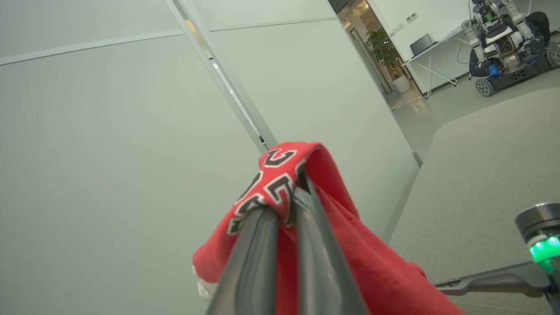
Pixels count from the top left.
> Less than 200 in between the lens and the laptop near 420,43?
Yes.
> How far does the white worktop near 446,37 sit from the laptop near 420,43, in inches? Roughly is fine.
Best guess: 14 in.
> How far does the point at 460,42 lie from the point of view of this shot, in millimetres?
Close to 2785 mm.
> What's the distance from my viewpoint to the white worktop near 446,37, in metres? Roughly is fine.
Roughly 2.80 m.
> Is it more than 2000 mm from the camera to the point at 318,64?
No.
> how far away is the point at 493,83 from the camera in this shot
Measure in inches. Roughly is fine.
74 in.
